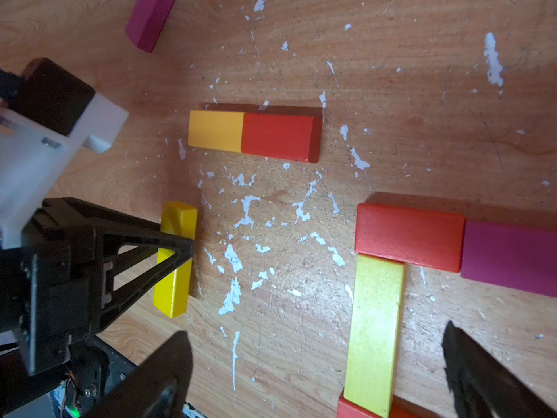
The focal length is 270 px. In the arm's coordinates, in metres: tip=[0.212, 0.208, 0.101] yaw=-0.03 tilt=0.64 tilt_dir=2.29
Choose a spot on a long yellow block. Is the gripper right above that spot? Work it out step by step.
Long yellow block: pixel (376, 331)
Spot straight below the gripper: (376, 281)
Error right in the image ≈ 0.000 m
Error up in the image ≈ -0.028 m
Image right, in the arm's axes = (cos(yaw), sin(yaw)) = (cos(-0.03), sin(-0.03)) = (1.000, -0.030)
Image up, in the arm's axes = (-sin(yaw), cos(yaw)) = (0.030, 1.000)
Move = error right × image right + error up × image up = 0.000 × (1.000, -0.030) + (-0.028) × (0.030, 1.000) = (-0.001, -0.028) m
Target = tip + move = (0.212, 0.208) + (-0.001, -0.028) = (0.211, 0.180) m
Distance to move = √((-0.001)² + (-0.028)²) = 0.028 m
Lined up (within 0.02 m)? 0.028 ≥ 0.02, so no
